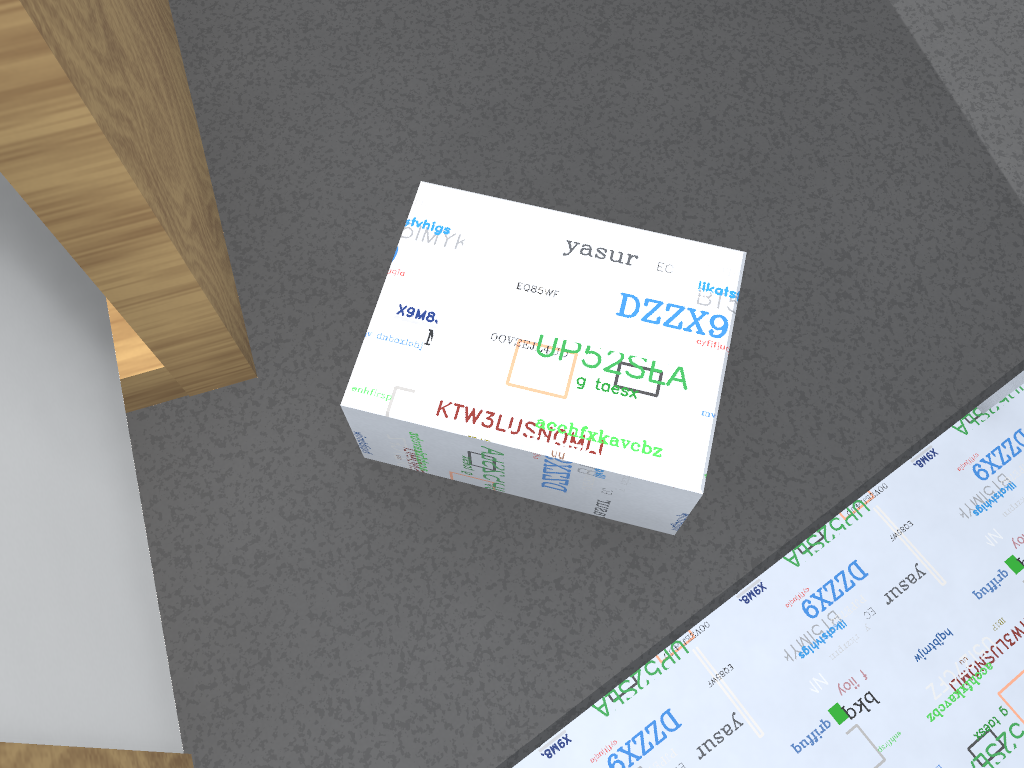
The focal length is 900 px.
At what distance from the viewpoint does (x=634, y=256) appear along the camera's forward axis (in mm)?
200

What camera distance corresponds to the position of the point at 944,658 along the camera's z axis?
3.471 feet

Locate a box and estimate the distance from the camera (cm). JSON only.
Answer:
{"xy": [548, 357], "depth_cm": 19.0}

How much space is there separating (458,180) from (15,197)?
0.112 metres

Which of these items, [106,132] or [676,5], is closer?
[106,132]

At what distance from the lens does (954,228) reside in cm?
24.4

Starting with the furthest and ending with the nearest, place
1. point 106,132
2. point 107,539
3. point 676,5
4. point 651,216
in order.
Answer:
point 676,5 > point 651,216 > point 107,539 > point 106,132

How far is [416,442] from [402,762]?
0.068 m

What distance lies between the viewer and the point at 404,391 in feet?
0.612

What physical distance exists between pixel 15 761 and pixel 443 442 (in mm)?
99

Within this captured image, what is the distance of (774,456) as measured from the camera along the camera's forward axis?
21.8 cm

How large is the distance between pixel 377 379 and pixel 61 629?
75 millimetres

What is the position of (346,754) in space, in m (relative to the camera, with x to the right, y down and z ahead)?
(-0.035, 0.079, 0.192)

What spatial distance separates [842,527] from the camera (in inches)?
44.08

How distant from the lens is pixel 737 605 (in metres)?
1.081

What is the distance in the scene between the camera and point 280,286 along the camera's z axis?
0.776ft

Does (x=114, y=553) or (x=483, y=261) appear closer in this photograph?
(x=114, y=553)

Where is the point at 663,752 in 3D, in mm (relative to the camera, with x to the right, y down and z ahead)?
(170, 414, 1016)
